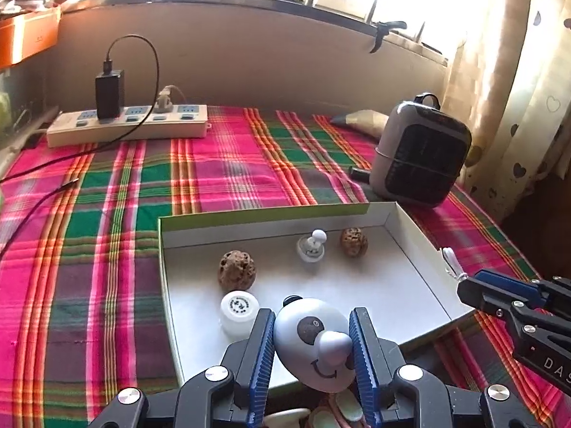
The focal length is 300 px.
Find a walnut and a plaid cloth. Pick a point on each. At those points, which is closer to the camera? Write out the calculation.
Walnut: at (238, 267), depth: about 20.6 cm
Plaid cloth: at (67, 325), depth: about 15.5 cm
Compare the depths: 15.5 < 20.6
Closer: plaid cloth
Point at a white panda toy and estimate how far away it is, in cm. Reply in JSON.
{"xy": [312, 342], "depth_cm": 10.7}
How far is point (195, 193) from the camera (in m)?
0.291
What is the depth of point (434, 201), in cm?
37.3
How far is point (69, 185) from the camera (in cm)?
24.4
